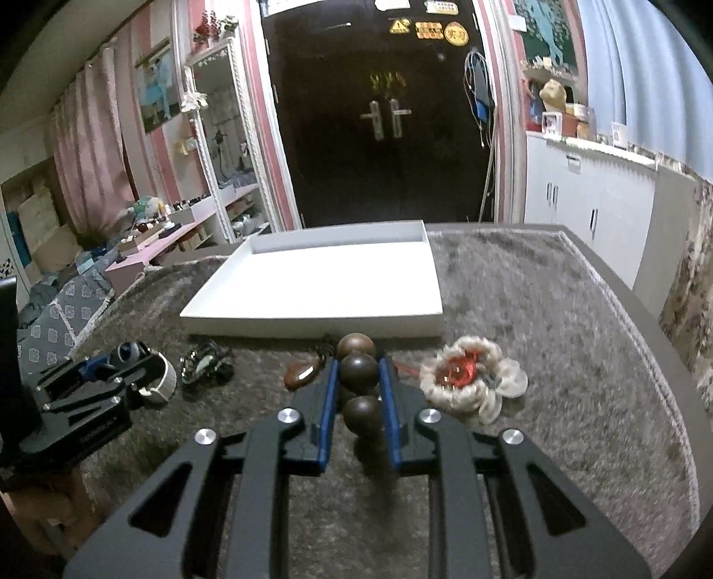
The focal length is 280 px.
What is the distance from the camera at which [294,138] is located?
164.2 cm

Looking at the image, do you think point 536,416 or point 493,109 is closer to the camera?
point 536,416

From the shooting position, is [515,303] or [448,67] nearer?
[515,303]

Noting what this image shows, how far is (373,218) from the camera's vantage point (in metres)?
1.921

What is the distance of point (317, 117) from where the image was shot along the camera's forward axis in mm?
1542

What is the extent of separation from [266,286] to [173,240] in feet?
4.061

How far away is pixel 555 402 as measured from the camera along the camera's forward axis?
17.9 centimetres

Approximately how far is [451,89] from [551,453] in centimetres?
189.0

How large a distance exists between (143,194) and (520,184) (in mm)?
2720

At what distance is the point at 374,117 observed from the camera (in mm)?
1508

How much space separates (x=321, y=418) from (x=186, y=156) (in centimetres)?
202.0

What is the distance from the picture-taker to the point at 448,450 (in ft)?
0.204

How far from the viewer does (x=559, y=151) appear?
0.876 metres

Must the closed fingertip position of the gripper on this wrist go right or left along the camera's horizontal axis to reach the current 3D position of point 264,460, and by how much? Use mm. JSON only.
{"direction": "left", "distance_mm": 25}

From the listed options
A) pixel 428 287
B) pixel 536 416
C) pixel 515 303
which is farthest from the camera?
pixel 428 287

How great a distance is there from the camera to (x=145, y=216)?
1.570 meters

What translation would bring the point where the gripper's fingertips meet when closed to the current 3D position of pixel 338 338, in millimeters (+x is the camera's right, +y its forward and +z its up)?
(-21, 154, -11)

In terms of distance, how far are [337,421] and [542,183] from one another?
1.504 meters

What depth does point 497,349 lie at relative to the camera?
0.670 ft

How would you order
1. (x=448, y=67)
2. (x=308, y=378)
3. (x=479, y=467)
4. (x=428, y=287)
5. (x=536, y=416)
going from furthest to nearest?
(x=448, y=67), (x=428, y=287), (x=308, y=378), (x=536, y=416), (x=479, y=467)

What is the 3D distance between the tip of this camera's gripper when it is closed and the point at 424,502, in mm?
115

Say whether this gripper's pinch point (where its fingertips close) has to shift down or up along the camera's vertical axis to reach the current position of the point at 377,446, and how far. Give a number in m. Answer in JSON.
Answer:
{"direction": "down", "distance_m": 0.081}

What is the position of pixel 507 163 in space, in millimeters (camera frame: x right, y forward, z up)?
(934, 1380, 805)

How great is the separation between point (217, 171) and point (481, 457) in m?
2.016

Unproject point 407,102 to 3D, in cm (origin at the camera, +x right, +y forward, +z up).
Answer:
(31.7, 141.7, 121.1)

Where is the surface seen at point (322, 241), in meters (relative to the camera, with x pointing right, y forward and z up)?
(-0.062, 0.485, 0.092)

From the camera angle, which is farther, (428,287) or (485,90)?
(485,90)
